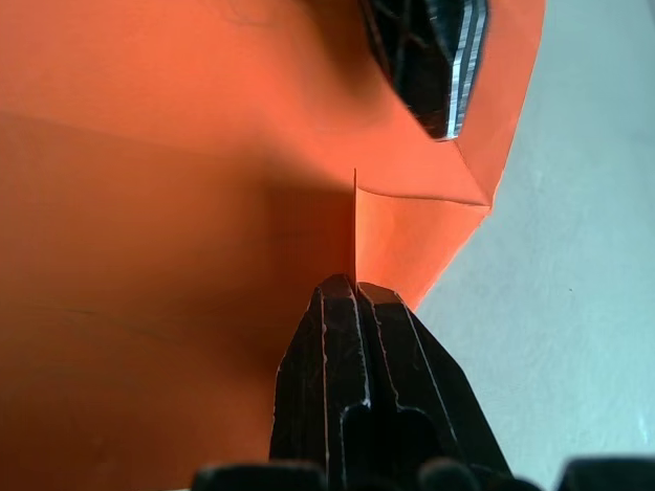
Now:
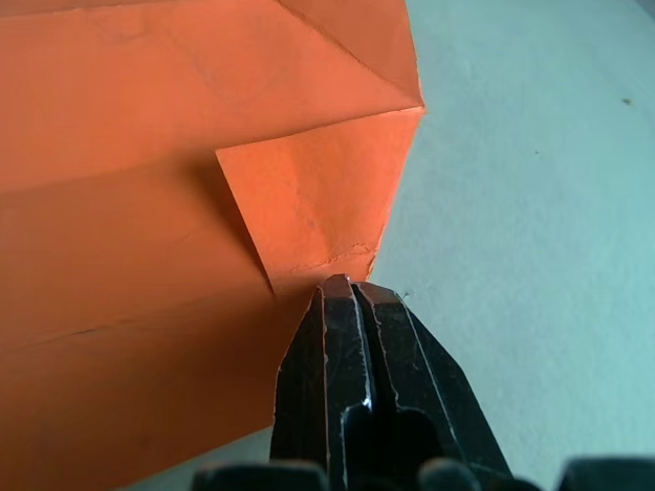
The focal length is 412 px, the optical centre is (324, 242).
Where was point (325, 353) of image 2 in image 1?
on the gripper
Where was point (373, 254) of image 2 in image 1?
hidden
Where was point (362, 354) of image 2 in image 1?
on the gripper
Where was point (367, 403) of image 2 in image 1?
on the gripper
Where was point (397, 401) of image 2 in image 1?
on the gripper
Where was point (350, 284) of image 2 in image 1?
on the gripper
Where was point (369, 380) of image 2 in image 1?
on the gripper
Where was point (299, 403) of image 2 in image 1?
on the gripper
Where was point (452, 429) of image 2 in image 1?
on the gripper
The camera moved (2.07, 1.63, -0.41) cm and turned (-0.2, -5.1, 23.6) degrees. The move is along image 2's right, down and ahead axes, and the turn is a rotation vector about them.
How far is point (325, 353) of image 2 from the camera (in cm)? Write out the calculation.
Match in image 1: it moves with the camera, so can't triangulate
Estimated depth ~ 6.5 cm
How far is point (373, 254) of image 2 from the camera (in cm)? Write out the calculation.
Match in image 1: hidden, so can't triangulate
Estimated depth ~ 10.8 cm
